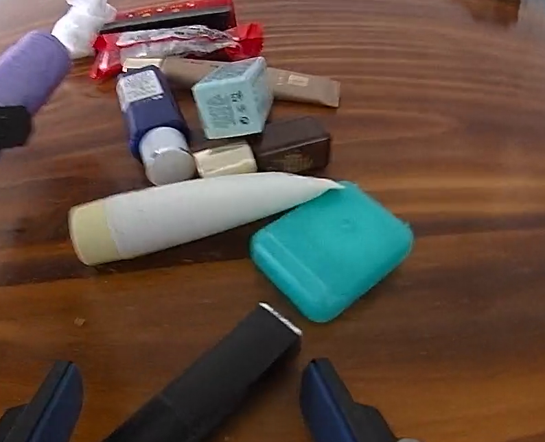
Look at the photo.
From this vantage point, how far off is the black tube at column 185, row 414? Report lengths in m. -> 0.103 m
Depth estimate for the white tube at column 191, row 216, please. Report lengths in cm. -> 15.0 cm
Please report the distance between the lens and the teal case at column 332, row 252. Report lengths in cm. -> 14.1 cm
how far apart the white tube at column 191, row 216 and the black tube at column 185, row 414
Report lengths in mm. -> 72 mm
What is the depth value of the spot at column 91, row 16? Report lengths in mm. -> 274 mm
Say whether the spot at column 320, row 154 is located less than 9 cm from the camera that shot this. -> nope
